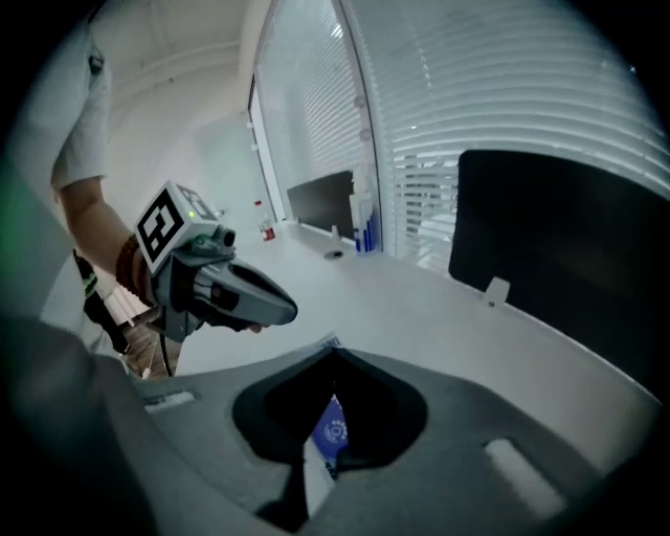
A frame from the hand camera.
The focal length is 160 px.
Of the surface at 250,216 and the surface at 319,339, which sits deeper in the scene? the surface at 250,216
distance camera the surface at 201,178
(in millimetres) 1650 mm
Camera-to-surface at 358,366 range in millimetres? 83 mm
